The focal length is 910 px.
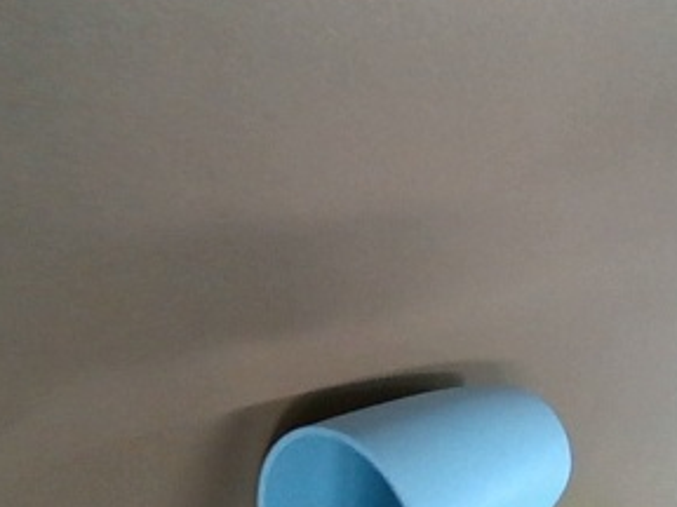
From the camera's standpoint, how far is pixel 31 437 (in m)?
0.252

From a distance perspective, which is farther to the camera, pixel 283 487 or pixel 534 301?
pixel 534 301

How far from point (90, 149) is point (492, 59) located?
0.464 ft

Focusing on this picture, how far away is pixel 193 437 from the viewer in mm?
290

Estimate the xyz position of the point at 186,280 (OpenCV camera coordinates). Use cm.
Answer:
(-4.2, 0.8, 26.4)

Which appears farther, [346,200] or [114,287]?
[346,200]

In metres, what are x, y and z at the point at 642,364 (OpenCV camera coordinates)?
(0.167, 0.061, 0.482)

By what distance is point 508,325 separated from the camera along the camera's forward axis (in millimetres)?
380

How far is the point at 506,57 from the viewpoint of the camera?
1.020 ft

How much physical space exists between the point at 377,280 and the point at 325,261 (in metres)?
0.027

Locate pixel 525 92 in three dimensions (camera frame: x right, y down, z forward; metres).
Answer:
(0.067, -0.057, 0.325)

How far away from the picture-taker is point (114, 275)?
248mm

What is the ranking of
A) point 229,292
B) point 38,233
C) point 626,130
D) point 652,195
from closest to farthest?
point 38,233 < point 229,292 < point 626,130 < point 652,195

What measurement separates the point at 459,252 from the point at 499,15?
8.7cm

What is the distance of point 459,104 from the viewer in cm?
30.6

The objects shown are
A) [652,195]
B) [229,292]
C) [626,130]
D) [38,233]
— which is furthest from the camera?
[652,195]

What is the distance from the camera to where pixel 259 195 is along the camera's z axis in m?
0.268

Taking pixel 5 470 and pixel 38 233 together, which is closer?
pixel 38 233

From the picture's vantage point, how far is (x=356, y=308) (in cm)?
31.5

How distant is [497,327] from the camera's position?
375 mm

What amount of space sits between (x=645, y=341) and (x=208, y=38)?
0.319 metres

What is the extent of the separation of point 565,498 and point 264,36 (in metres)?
0.339

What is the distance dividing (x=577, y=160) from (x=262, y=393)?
0.159 m
